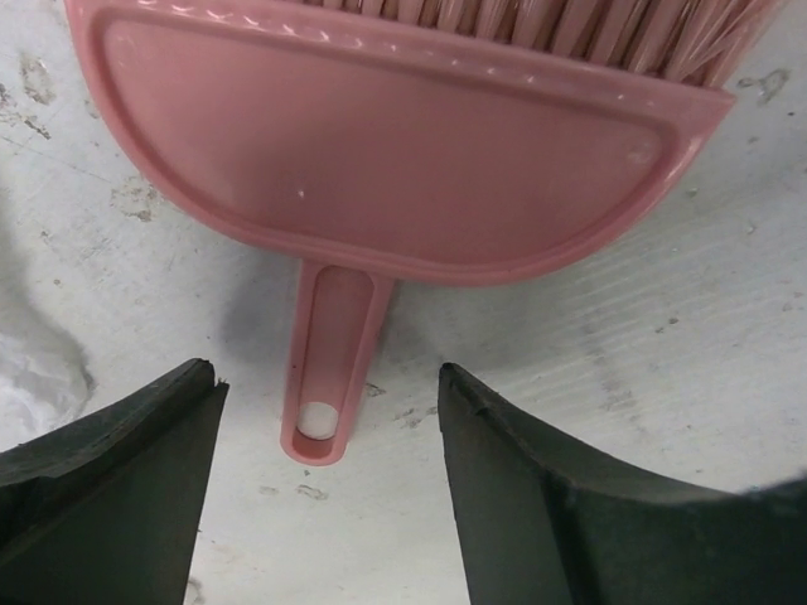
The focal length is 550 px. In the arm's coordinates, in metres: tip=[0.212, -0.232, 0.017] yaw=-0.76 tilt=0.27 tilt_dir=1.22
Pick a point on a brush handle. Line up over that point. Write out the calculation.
Brush handle: pixel (344, 295)
Where the gripper would land: (328, 355)
Gap right in the image ~ 0.005 m
Gap up in the image ~ 0.023 m
Image right, in the arm's axes = (cos(yaw), sin(yaw)) = (cos(-0.76), sin(-0.76)) = (0.725, -0.689)
Image up, in the arm's axes = (-sin(yaw), cos(yaw)) = (0.689, 0.725)
Move = gap right * image right + gap up * image up = 0.005 * (0.725, -0.689) + 0.023 * (0.689, 0.725) = (0.019, 0.013) m
Goal = tip + move = (0.212, -0.232) + (0.019, 0.013) = (0.231, -0.219) m
Length of the move = sqrt(0.019**2 + 0.013**2) = 0.023 m
Lined up already (within 0.02 m)? 0.023 >= 0.02, so no
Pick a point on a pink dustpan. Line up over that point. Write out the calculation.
Pink dustpan: pixel (400, 151)
Where the gripper would land: (328, 355)
Gap right in the image ~ 0.017 m
Gap up in the image ~ 0.063 m
Image right, in the arm's axes = (cos(yaw), sin(yaw)) = (cos(-0.76), sin(-0.76)) = (0.725, -0.689)
Image up, in the arm's axes = (-sin(yaw), cos(yaw)) = (0.689, 0.725)
Move = gap right * image right + gap up * image up = 0.017 * (0.725, -0.689) + 0.063 * (0.689, 0.725) = (0.056, 0.034) m
Goal = tip + move = (0.212, -0.232) + (0.056, 0.034) = (0.268, -0.198) m
Length of the move = sqrt(0.056**2 + 0.034**2) = 0.066 m
Lined up already (within 0.02 m)? 0.066 >= 0.02, so no
